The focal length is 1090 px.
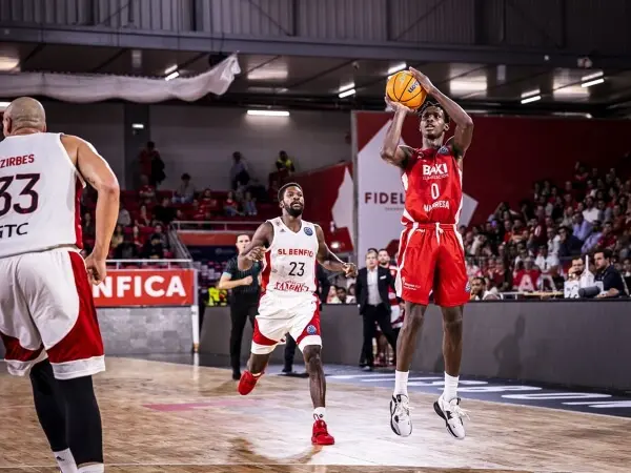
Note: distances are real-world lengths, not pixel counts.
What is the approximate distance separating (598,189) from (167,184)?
1572 centimetres

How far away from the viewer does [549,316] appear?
1338 centimetres

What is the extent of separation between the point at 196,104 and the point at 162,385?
74.3 feet

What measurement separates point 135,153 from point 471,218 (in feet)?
42.9

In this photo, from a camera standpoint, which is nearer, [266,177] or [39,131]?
[39,131]

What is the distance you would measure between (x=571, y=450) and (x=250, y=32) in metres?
19.2

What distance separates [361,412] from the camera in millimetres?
10094

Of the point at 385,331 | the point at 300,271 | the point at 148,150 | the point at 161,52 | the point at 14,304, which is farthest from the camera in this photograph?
the point at 148,150

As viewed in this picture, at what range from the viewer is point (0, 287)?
5215 mm

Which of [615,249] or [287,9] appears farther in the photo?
[287,9]

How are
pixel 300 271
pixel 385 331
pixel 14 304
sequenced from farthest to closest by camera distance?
pixel 385 331
pixel 300 271
pixel 14 304

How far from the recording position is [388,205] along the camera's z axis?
24672 mm

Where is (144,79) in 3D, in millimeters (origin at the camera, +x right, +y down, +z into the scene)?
(-3682, -3388, 23438)

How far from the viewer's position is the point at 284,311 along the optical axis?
9.29m

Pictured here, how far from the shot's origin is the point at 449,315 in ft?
25.7

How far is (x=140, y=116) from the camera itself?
35406mm

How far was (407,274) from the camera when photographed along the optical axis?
779 cm

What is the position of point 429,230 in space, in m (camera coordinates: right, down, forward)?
(0.82, -0.04, 7.77)

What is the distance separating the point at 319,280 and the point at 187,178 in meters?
16.7

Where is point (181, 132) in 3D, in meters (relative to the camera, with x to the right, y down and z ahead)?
(-4.44, -3.43, 36.03)

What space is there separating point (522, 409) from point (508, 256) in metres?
11.8

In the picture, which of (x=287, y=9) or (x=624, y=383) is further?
(x=287, y=9)

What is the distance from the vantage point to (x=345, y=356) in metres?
18.6
